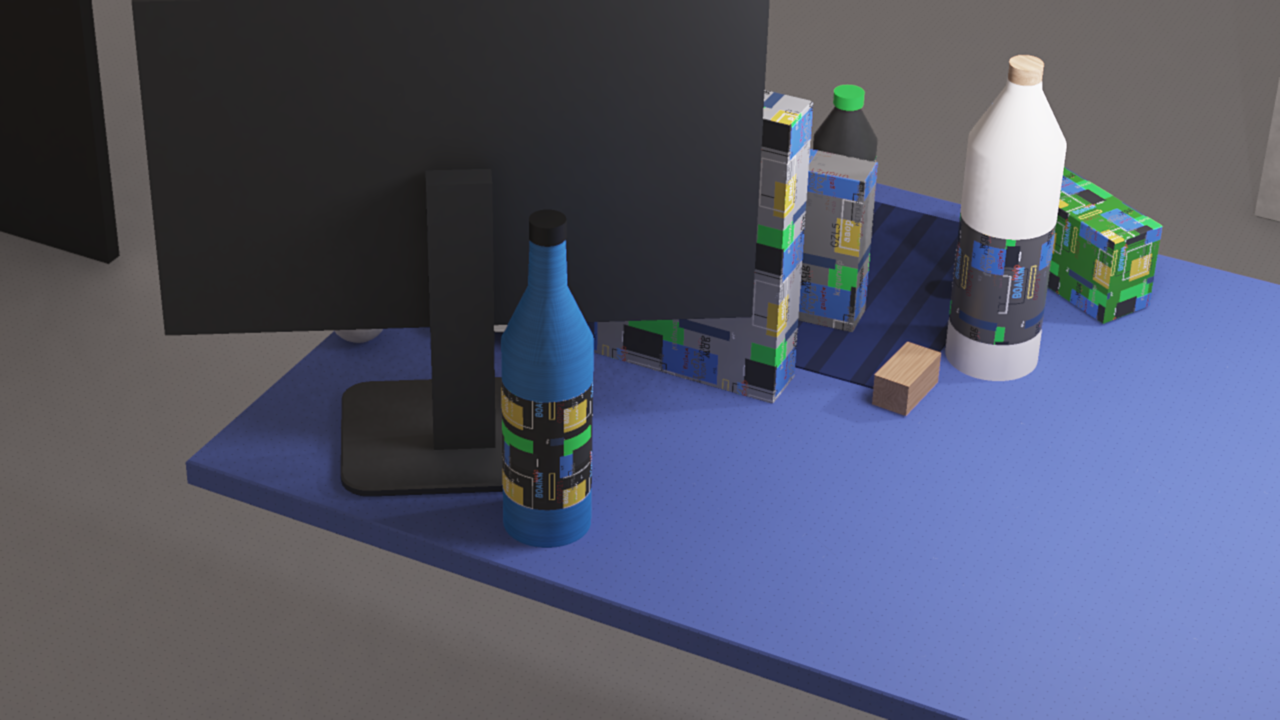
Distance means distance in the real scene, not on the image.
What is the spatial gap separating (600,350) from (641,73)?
0.384 m

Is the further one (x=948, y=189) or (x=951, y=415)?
(x=948, y=189)

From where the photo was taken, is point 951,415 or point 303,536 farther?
point 303,536

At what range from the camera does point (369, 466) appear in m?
2.174

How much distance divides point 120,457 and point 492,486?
1695mm

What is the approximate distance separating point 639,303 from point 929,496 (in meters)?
0.307

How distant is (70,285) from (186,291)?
2.091 m

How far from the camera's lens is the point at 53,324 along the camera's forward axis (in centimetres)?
402.5

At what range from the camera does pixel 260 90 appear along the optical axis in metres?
2.016

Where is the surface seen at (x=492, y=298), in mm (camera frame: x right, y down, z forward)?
(-126, -53, 2115)

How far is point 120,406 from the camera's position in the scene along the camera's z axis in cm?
383.3

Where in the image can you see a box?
[1102, 251]

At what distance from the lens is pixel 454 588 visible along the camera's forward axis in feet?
11.405

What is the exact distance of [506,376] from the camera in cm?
202.5

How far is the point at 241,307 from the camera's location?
2128 millimetres

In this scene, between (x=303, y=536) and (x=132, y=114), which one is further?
(x=132, y=114)

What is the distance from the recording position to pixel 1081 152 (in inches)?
180.83

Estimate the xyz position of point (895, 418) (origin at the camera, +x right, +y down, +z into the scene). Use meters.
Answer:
(0.235, 0.054, 2.271)

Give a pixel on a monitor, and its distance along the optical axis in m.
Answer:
[443,182], 2.052 m
